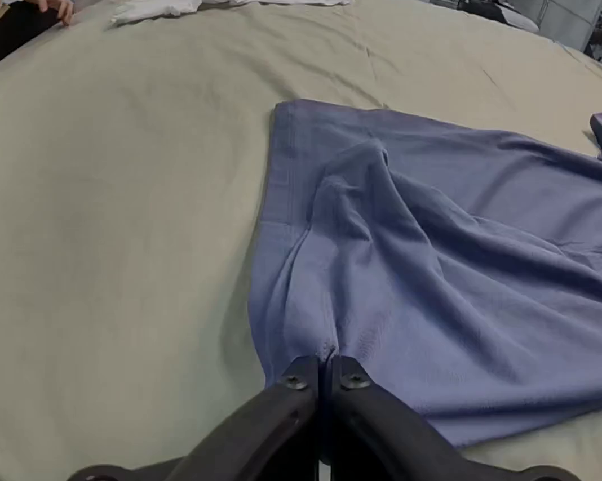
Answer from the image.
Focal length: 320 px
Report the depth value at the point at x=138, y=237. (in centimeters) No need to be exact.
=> 21 centimetres
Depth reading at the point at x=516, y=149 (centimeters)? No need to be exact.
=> 28 centimetres
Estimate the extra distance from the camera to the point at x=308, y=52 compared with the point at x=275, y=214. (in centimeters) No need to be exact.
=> 18 centimetres
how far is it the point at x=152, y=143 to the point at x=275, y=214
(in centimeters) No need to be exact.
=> 15 centimetres
